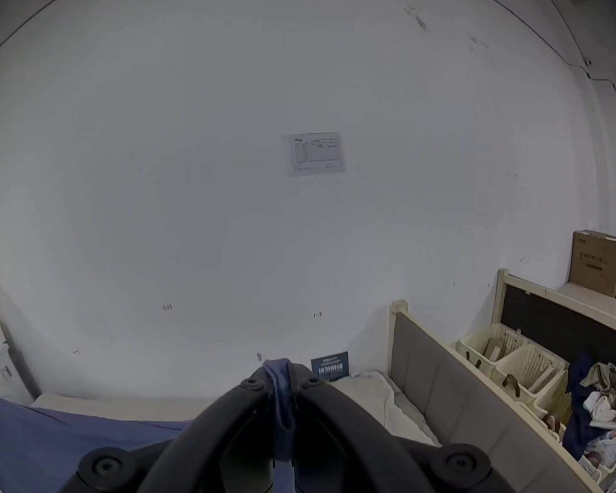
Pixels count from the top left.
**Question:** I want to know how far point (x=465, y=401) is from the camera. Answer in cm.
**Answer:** 48.4 cm

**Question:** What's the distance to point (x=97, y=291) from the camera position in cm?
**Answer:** 76.7 cm

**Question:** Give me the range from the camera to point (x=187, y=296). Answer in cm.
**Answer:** 85.8 cm

